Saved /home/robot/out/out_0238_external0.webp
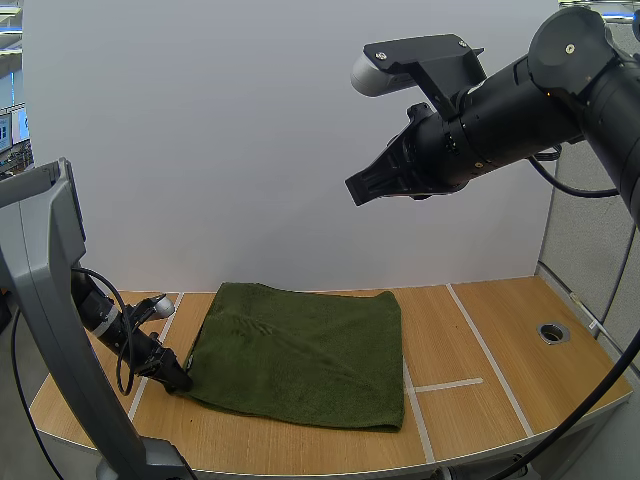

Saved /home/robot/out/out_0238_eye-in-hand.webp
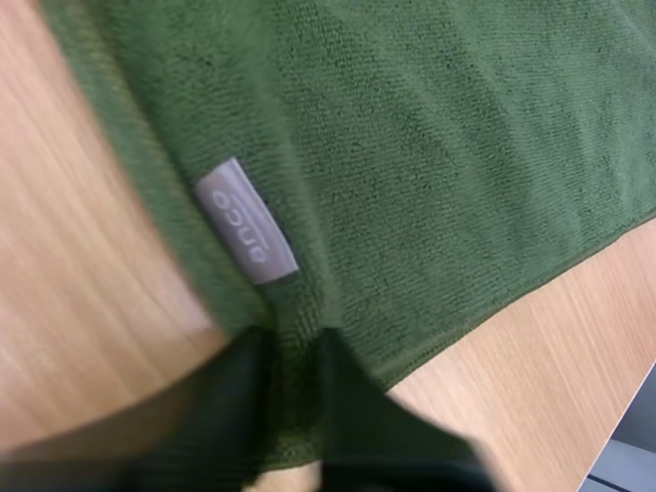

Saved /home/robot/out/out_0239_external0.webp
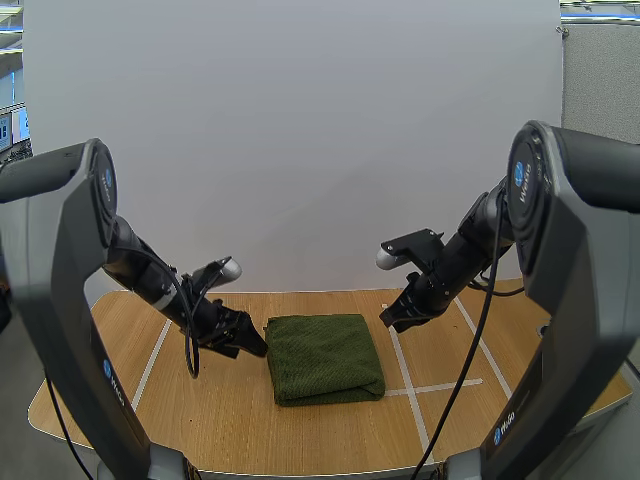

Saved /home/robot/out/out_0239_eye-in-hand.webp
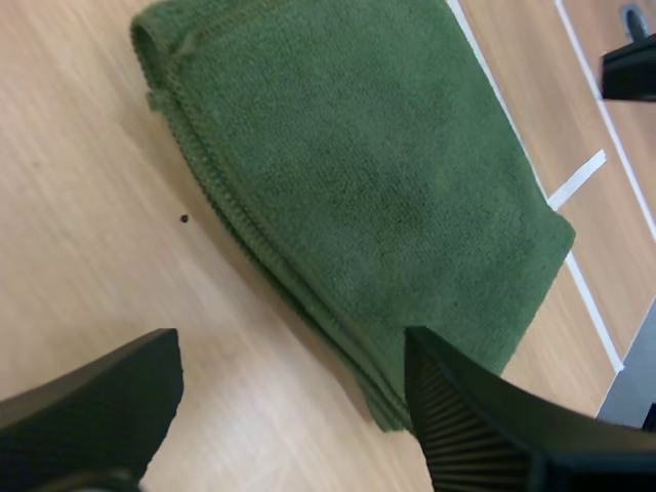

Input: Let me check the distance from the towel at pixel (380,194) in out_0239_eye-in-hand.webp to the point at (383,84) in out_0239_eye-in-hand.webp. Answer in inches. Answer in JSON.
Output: {"value_in": 1.9}
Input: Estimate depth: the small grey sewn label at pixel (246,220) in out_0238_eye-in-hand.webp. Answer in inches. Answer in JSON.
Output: {"value_in": 4.5}
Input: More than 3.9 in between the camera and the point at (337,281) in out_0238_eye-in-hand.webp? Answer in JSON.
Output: {"value": true}
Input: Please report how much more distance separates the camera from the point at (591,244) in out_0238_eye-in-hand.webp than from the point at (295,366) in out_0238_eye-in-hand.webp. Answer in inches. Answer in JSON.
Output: {"value_in": 3.3}
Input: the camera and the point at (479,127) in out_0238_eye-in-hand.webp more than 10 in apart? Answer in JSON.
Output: {"value": false}
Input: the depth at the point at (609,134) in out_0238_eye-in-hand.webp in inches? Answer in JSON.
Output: {"value_in": 8.4}
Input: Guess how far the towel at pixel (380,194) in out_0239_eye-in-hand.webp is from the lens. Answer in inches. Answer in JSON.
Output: {"value_in": 6.4}
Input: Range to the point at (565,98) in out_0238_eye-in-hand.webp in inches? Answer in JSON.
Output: {"value_in": 7.7}
